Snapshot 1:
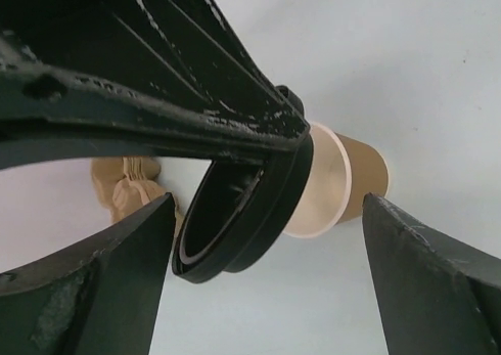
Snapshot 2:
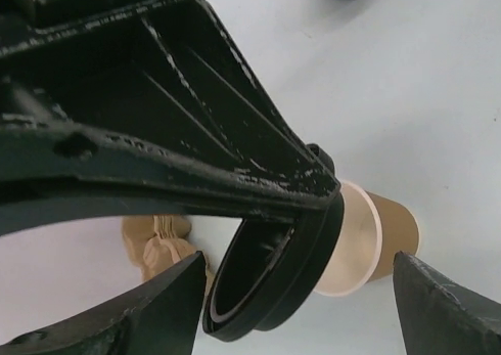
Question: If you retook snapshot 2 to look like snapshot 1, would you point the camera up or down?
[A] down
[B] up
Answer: A

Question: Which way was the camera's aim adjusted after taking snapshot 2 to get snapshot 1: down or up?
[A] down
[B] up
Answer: A

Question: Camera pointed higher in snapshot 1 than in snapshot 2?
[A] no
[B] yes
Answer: A

